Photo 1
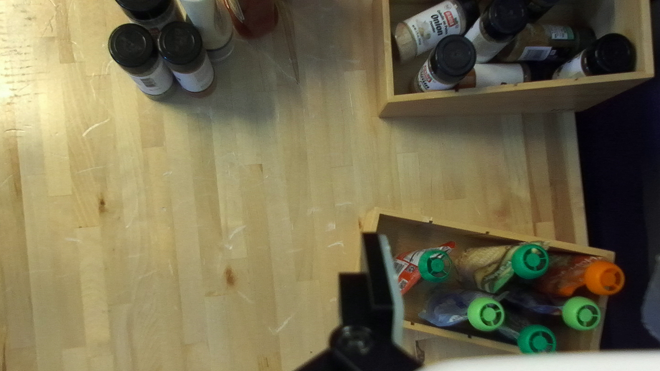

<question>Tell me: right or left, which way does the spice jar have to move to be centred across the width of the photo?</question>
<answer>right</answer>
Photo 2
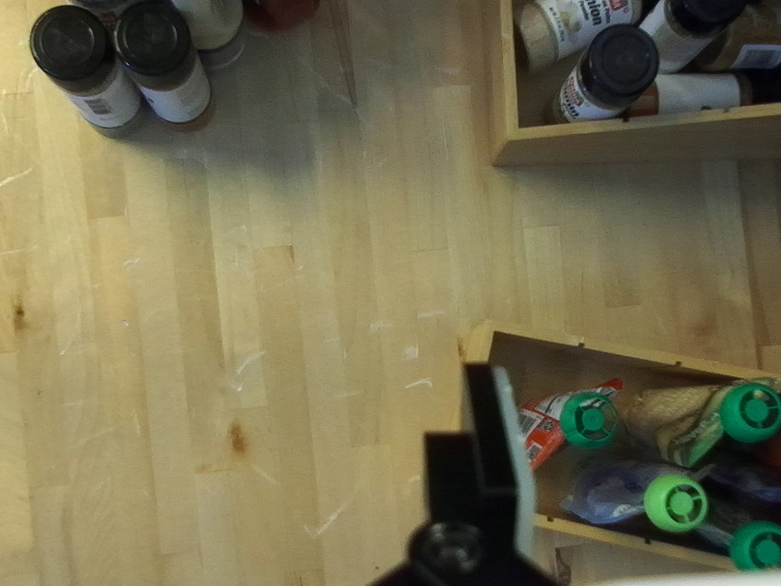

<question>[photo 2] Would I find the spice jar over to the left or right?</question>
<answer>left</answer>
